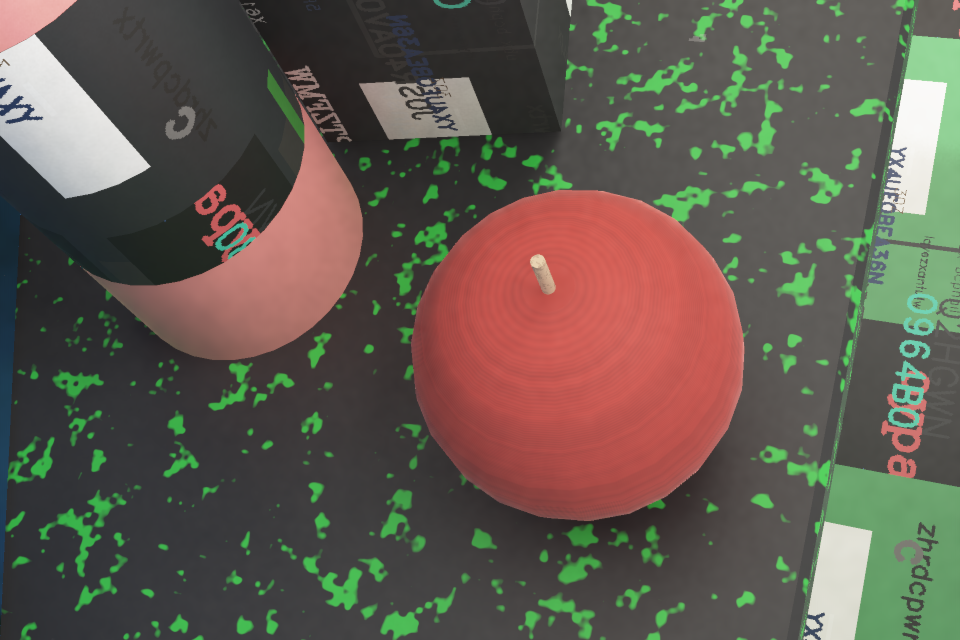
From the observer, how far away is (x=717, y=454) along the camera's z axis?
0.261 metres

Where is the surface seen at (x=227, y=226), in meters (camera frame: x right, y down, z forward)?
(-0.050, -0.019, 0.253)

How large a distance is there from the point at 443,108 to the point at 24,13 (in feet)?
0.402

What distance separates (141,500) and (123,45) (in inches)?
4.68

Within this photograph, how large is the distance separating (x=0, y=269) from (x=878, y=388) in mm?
745

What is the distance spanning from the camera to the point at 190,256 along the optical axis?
10.02 inches

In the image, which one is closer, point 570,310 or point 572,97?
point 570,310

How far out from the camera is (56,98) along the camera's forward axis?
207mm

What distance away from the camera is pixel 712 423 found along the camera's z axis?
227 millimetres

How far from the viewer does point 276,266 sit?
272 mm

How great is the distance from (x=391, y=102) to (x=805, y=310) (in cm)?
10.6

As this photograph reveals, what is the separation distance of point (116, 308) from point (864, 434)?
2.349ft

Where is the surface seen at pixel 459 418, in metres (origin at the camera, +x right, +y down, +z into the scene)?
(-0.004, 0.018, 0.226)

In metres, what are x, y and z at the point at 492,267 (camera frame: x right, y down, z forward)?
(0.002, -0.009, 0.226)

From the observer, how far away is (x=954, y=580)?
0.864m

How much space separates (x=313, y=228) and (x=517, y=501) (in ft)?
0.268

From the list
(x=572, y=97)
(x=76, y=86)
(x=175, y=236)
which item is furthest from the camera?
(x=572, y=97)

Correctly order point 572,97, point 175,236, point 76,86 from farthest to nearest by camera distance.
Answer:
point 572,97 > point 175,236 > point 76,86

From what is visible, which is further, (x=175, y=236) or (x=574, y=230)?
(x=175, y=236)

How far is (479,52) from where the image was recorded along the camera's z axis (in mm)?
277

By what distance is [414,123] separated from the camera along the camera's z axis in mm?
305

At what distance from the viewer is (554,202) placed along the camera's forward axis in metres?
0.233
